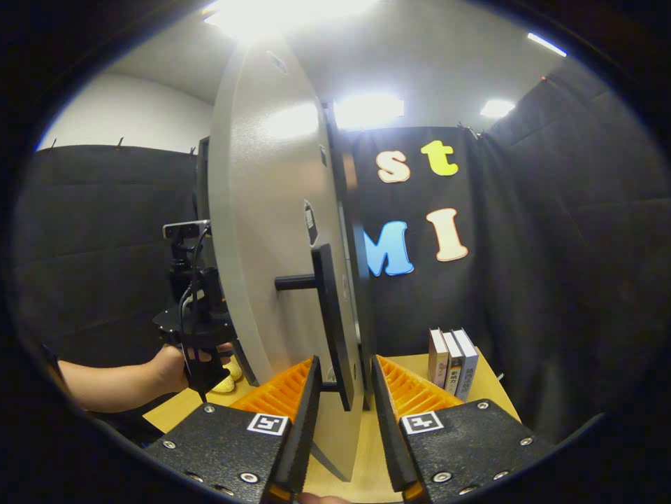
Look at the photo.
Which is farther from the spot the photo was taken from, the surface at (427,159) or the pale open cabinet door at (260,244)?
The surface at (427,159)
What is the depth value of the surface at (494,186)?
907 millimetres
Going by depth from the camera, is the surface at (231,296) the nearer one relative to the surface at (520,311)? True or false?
True
